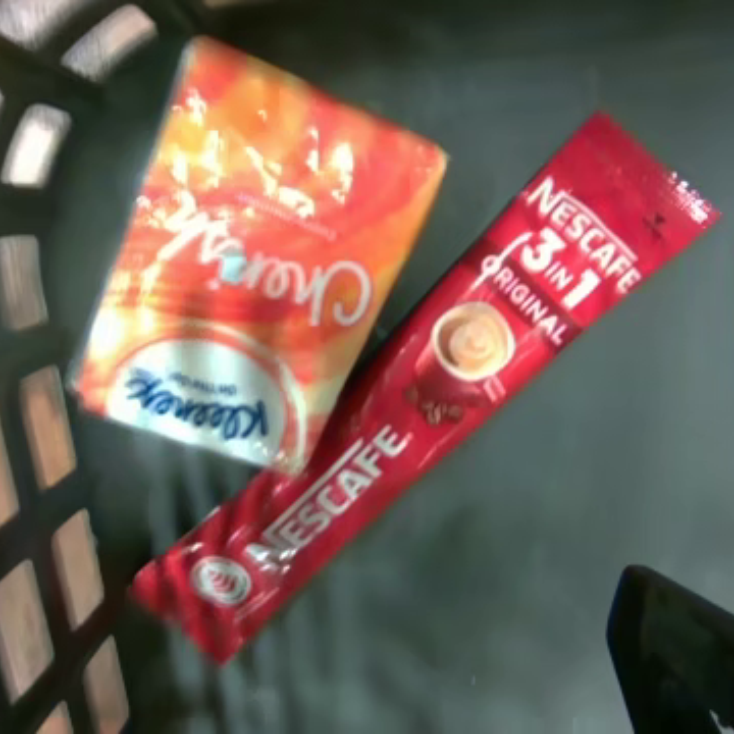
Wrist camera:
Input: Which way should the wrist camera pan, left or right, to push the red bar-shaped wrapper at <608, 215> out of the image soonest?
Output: left
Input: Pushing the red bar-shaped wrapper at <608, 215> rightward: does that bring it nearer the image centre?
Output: no
